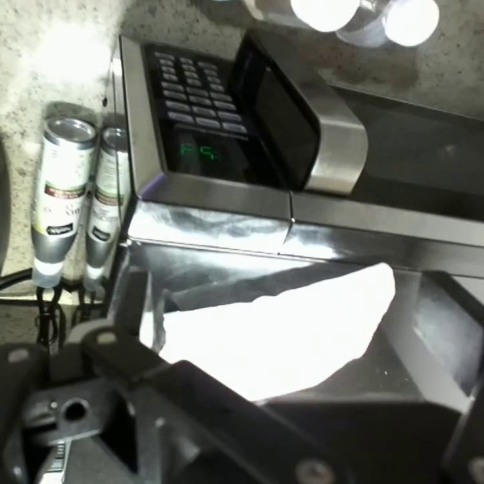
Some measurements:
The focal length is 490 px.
| the can near (58, 195) measured width | 2.1 inches |
| distance from the cloth near (281, 329) to the can near (58, 195) | 11.4 inches |
| the can near (58, 195) range from camera | 20.1 inches |
